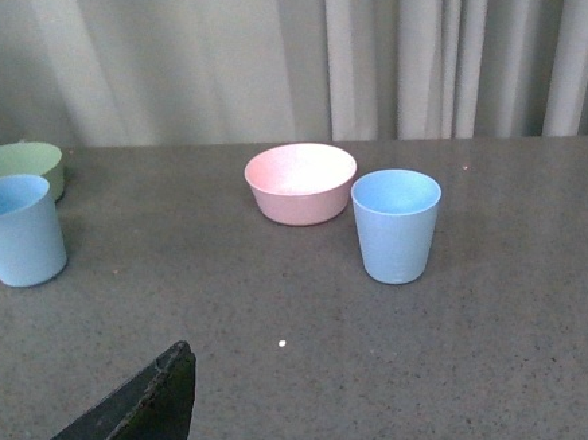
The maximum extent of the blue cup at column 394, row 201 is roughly 4 in.
